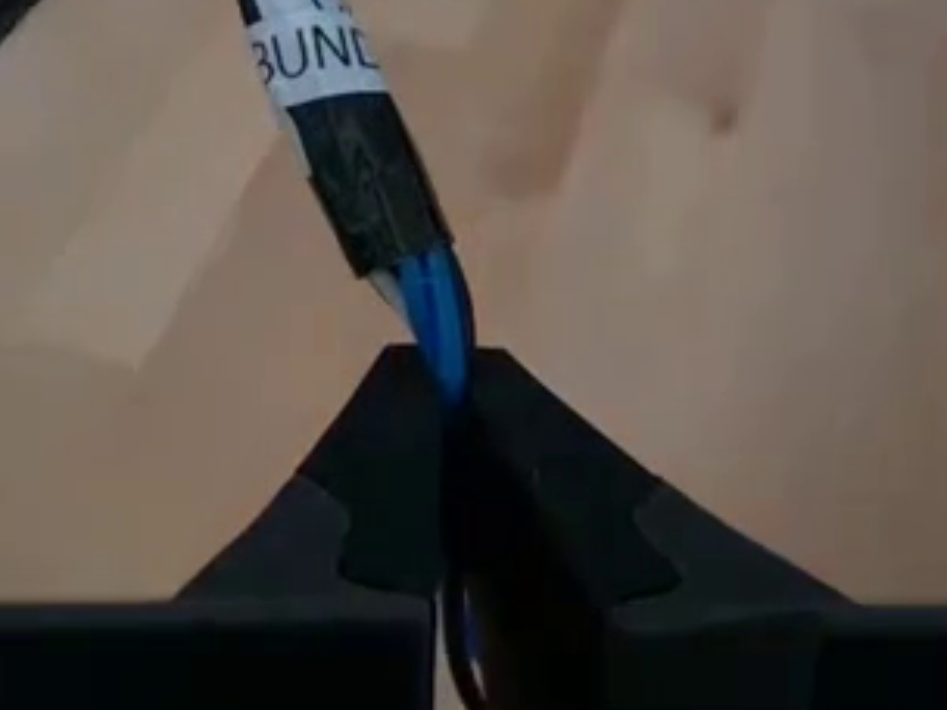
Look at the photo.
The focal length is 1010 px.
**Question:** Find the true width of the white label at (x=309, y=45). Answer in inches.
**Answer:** Approximately 0.5 inches

